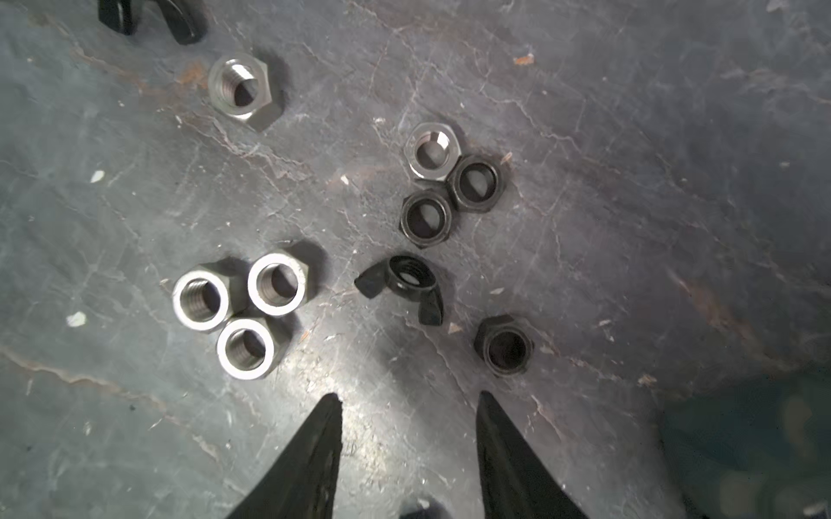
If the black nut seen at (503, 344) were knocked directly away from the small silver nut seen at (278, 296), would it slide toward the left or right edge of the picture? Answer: Right
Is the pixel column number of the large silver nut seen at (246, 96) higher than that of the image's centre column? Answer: No
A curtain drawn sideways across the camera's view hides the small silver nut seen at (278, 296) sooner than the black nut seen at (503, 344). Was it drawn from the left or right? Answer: Left
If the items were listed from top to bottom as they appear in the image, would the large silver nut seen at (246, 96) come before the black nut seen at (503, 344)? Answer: Yes
